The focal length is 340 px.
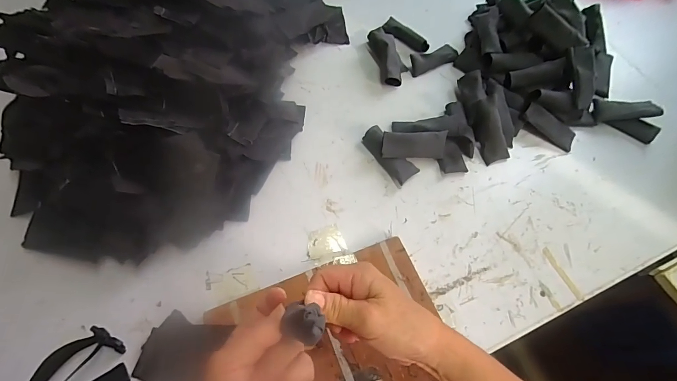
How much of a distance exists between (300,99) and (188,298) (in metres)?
0.363

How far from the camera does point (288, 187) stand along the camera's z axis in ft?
1.699

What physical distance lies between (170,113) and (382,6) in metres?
0.529

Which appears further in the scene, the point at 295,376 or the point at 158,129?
the point at 158,129

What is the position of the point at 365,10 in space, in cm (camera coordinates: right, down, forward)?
(5.8, -38.6, 72.9)

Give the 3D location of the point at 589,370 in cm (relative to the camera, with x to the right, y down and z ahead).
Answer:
(55.8, 40.1, 75.6)

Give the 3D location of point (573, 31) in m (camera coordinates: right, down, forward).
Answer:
(0.393, -0.265, 0.568)

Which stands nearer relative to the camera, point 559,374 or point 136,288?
point 136,288

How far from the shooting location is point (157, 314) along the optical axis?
427mm

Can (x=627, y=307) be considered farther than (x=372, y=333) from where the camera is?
Yes

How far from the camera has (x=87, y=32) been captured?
1.364 ft

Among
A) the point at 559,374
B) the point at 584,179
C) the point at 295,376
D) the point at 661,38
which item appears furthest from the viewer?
the point at 559,374

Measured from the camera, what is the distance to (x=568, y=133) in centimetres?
58.9

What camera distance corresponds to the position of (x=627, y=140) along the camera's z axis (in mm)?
592

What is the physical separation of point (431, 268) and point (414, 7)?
1.862 ft

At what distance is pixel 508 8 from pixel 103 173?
704 millimetres

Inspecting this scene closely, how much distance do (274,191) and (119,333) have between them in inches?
10.32

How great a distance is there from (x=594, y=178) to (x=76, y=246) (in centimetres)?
78.0

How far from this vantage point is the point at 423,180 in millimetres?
537

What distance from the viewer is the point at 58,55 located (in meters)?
0.405

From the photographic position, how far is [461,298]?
0.460 m

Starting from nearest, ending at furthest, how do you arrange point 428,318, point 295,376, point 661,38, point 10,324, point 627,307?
point 295,376 < point 428,318 < point 10,324 < point 627,307 < point 661,38

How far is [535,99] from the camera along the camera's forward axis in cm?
57.1
